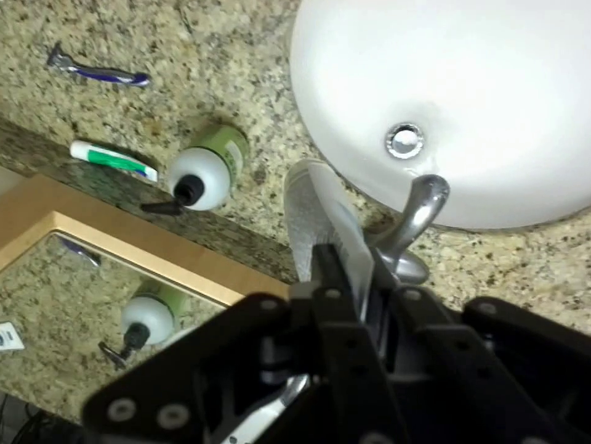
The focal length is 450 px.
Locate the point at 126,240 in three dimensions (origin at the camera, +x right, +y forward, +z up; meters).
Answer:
(-0.185, 0.485, -0.021)

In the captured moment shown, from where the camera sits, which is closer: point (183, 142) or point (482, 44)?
point (482, 44)

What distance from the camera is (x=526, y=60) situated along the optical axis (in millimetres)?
484

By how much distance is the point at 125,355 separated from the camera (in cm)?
55.2

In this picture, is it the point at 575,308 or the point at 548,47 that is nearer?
the point at 548,47

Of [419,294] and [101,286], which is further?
[101,286]

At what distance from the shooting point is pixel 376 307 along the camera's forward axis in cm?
14.3

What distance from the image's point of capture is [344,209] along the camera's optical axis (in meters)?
0.183

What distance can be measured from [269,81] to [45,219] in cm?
29.0

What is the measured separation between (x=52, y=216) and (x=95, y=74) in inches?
7.47

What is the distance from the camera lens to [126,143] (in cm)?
58.1

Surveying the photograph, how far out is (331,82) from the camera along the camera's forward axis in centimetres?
52.0

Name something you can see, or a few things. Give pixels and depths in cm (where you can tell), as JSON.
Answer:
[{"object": "chrome faucet", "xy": [420, 210], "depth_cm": 49.5}, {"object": "tube", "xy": [308, 206]}]

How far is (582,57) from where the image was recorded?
476 mm

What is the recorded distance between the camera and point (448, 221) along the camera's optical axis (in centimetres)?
57.9

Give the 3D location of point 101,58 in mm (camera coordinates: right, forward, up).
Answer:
(-234, 534, 198)

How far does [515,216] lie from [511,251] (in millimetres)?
48

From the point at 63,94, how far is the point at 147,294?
277 mm
